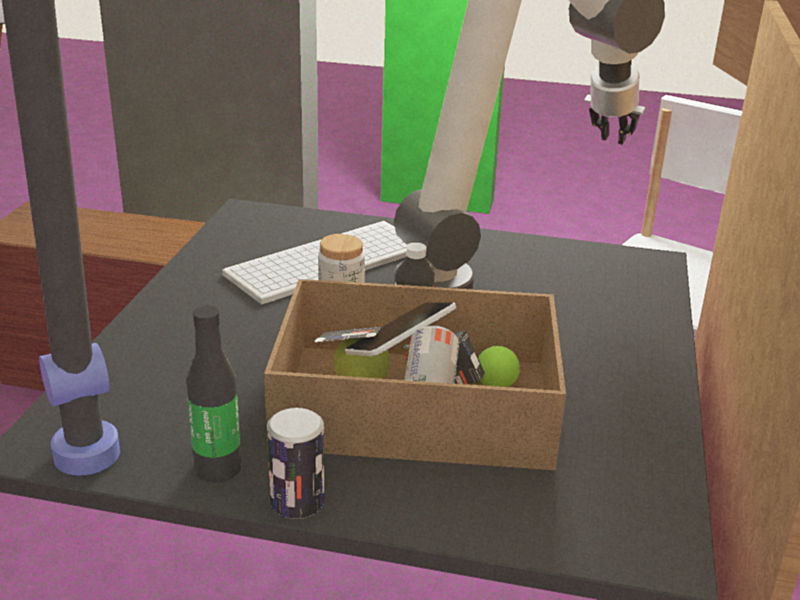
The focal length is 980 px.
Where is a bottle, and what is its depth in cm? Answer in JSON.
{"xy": [212, 402], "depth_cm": 117.5}
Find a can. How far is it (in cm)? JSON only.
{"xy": [296, 463], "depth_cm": 113.3}
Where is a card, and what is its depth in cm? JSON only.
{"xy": [348, 334], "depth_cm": 137.9}
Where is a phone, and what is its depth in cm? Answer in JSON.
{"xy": [400, 328], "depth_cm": 135.2}
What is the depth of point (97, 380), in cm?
119.2
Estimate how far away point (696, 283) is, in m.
2.46
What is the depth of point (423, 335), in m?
1.31
